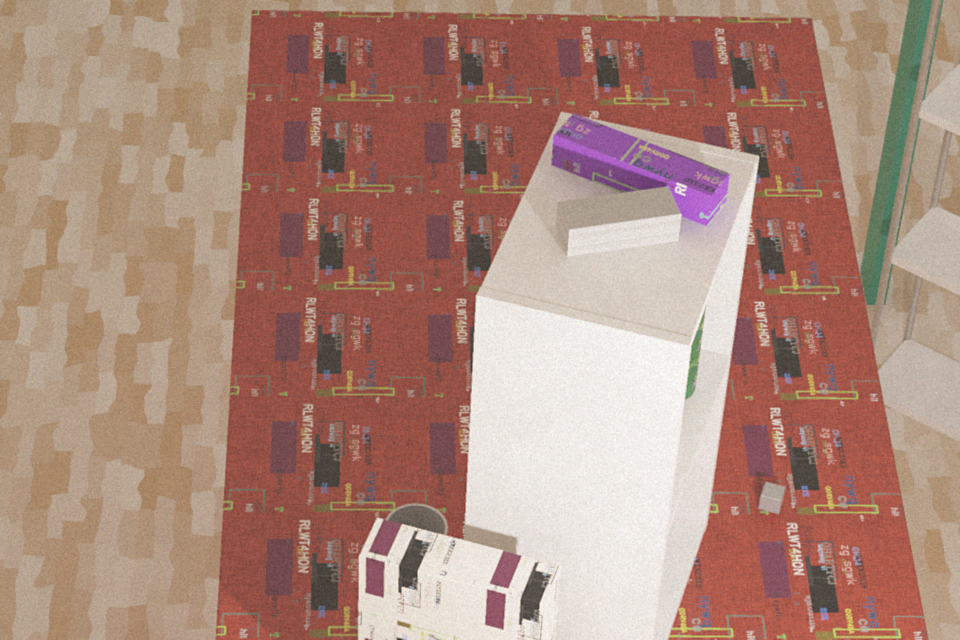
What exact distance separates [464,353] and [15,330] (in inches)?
60.21

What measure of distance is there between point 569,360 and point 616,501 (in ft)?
0.62

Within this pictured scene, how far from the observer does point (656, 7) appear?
17.828 ft

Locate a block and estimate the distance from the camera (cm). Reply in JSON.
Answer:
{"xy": [618, 221], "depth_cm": 266.4}

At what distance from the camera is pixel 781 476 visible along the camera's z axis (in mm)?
3247

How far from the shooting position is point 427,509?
120.96 inches

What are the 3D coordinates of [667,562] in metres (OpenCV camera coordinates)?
(0.215, 0.278, 3.125)

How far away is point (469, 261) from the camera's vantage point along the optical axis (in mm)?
3504

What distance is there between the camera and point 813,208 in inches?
141.92

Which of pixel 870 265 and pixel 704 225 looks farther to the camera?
pixel 870 265

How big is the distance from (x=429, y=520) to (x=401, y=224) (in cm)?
58.9

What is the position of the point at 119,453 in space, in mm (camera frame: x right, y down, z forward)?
(-595, 220, 4492)

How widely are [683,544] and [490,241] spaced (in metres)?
0.57

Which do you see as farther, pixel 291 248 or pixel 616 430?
pixel 291 248

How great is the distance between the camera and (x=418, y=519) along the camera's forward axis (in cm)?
308.4

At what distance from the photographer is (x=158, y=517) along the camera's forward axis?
4.39 meters

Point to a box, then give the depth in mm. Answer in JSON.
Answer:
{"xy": [639, 167], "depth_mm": 2719}

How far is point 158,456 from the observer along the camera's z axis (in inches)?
176.79

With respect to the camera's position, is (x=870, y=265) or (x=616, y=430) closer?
(x=616, y=430)
